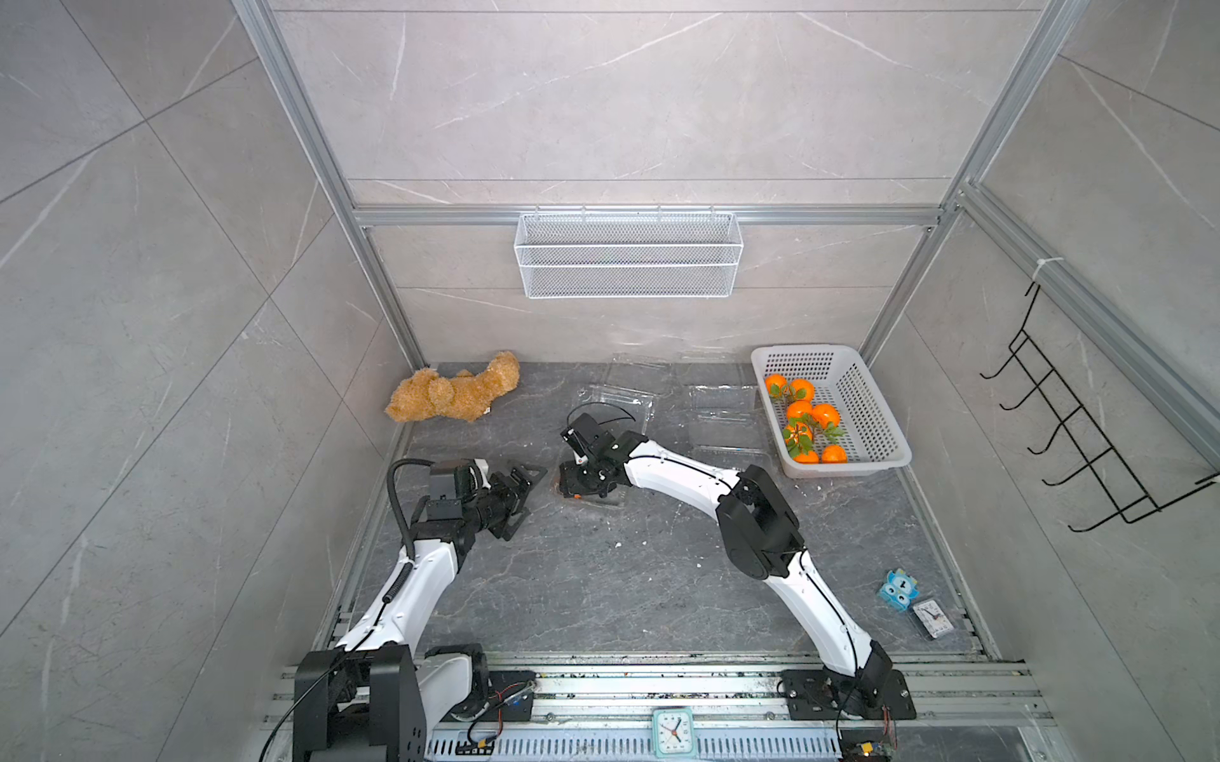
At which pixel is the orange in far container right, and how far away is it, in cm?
(831, 453), 98.4 cm
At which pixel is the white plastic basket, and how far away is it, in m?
(826, 413), 1.048 m
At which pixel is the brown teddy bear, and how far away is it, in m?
(428, 392), 0.988 m
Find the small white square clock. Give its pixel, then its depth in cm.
(924, 609), 81.9 cm
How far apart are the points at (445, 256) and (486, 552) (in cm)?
64.0
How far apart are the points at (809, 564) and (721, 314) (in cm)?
67.7
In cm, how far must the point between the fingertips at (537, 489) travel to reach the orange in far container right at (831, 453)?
61.7
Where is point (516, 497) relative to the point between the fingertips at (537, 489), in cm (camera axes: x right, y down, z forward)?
-1.5, -0.7, -11.1
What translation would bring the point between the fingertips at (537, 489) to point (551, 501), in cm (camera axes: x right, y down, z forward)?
0.8, 4.8, 11.4
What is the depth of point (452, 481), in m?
0.67
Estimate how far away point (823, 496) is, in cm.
98.8
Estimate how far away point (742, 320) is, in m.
1.16
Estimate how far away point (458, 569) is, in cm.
61.6
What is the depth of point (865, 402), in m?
1.06
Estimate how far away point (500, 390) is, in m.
1.03
